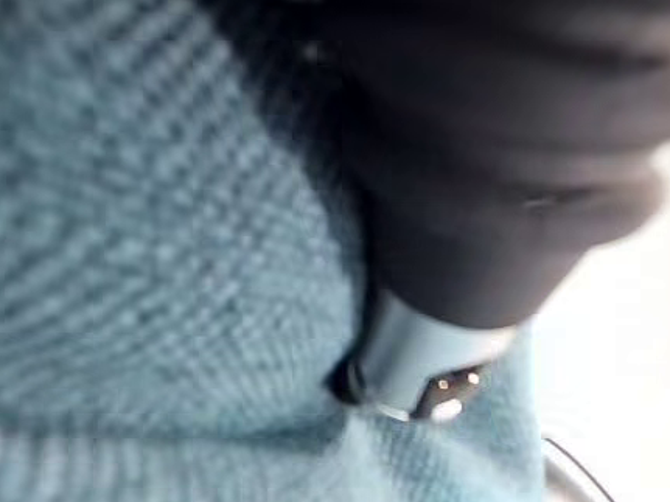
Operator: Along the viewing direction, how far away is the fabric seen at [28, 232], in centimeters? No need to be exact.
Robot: Around 4 centimeters.
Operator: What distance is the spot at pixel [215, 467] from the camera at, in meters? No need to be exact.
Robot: Around 0.07 meters.
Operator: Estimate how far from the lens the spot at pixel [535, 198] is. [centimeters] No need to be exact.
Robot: Around 6 centimeters.
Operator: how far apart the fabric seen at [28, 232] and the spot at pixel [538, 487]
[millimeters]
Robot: Around 141 millimeters.
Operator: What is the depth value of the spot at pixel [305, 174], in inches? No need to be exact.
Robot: Around 3 inches.
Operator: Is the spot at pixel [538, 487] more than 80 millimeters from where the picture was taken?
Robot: Yes.
